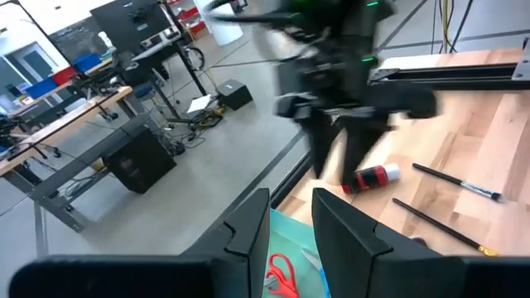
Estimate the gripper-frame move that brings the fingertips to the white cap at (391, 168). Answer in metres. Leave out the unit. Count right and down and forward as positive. 0.199, 0.126, 0.321
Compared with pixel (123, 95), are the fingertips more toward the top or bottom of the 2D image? Bottom.
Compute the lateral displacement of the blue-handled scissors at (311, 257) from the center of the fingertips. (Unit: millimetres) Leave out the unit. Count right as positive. 57
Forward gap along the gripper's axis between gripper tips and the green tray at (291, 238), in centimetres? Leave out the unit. 28.0
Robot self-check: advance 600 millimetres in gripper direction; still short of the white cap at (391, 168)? Nope.
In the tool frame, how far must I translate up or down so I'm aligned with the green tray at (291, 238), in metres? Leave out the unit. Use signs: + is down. 0.238
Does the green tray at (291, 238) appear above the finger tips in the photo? Nope.
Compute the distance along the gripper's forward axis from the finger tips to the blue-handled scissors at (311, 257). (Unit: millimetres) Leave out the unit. 232
